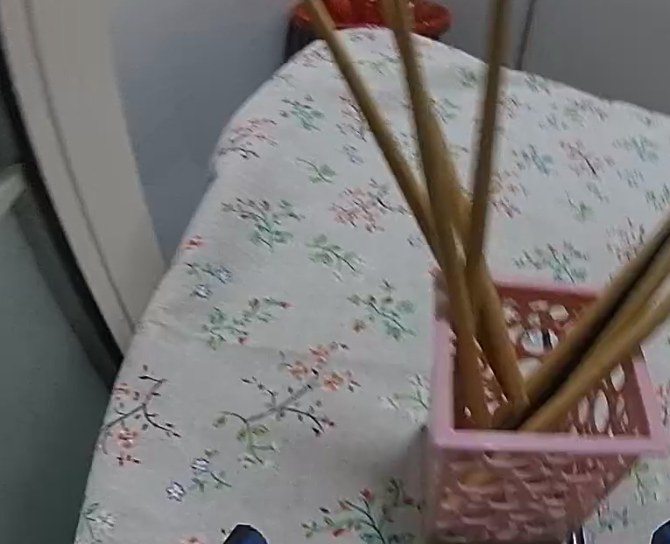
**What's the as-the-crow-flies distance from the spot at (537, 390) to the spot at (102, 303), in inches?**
About 9.3 in.

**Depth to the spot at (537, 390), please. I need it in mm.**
About 190 mm.

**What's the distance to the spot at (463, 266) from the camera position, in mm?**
About 178 mm.

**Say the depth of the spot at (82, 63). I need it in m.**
About 0.237 m.

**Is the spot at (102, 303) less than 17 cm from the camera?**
Nope.

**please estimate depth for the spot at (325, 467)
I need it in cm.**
About 24.7 cm.

